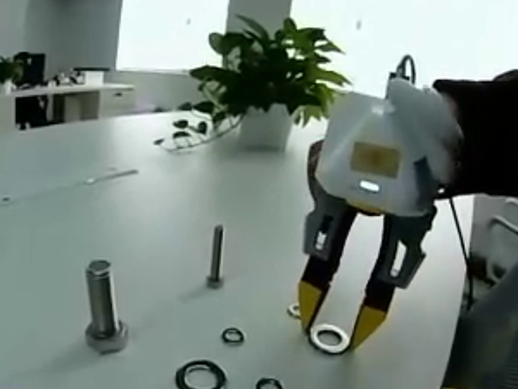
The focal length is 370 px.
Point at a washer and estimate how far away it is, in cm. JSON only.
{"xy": [189, 369], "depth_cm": 24.6}
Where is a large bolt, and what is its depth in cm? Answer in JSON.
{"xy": [107, 334], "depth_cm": 25.1}
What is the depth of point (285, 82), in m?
0.778
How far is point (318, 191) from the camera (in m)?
0.255
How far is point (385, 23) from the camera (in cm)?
185.4
